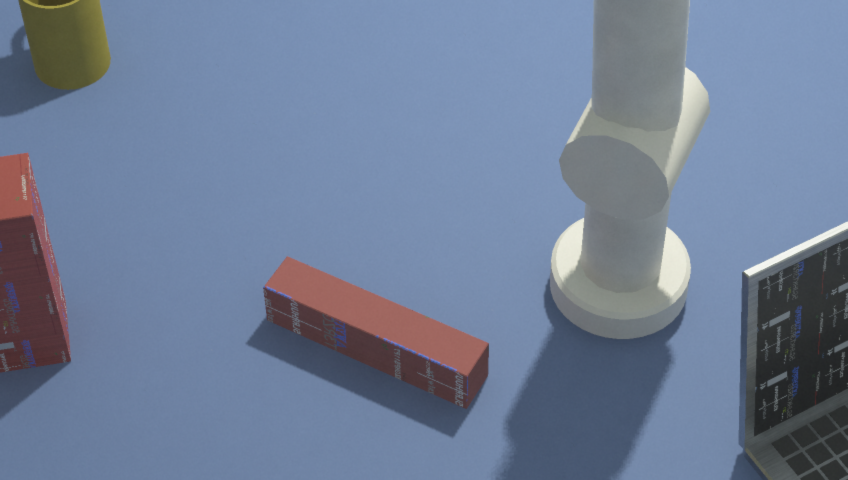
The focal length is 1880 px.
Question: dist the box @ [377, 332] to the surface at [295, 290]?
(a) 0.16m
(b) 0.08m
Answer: b

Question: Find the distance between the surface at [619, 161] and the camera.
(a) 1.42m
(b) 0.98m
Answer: a

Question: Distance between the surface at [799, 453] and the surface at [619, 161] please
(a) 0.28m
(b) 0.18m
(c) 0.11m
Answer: a

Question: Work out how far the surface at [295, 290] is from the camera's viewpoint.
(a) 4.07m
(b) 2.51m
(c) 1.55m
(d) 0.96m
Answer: c

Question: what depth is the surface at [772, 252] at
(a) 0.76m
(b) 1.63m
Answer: b

